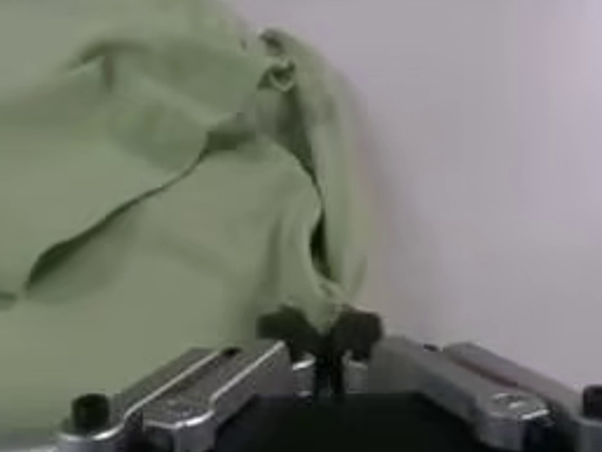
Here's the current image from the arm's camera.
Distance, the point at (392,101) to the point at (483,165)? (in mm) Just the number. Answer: 58
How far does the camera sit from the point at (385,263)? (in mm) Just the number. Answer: 253
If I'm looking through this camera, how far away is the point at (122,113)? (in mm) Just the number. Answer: 299
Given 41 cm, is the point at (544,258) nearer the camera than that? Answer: Yes.
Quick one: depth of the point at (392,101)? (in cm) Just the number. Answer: 34.1
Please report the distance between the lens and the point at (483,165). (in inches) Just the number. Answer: 12.0
